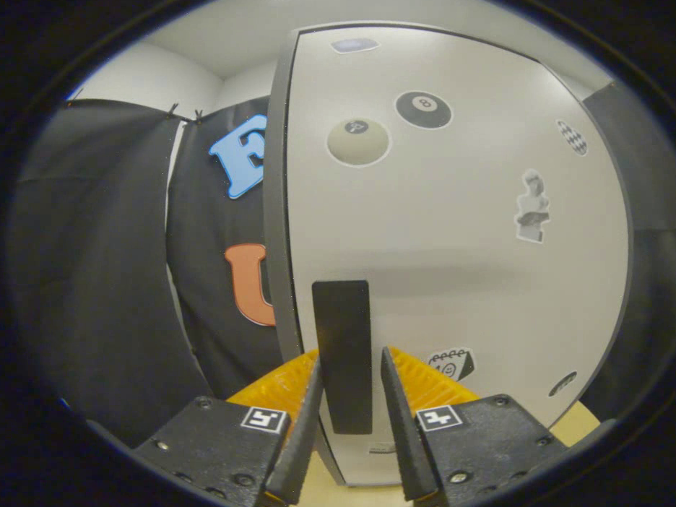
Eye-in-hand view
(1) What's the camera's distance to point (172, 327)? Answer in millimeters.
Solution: Point (172, 327) sits about 670mm away.
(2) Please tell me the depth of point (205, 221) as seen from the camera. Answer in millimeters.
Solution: 751mm or so.
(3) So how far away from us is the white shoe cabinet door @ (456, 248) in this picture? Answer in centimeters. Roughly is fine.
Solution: It's about 14cm away.
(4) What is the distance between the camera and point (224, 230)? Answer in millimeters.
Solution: Roughly 745mm from the viewpoint.
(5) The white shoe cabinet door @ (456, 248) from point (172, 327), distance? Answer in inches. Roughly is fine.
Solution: The distance is about 37in.
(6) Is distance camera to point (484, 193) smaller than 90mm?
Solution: no
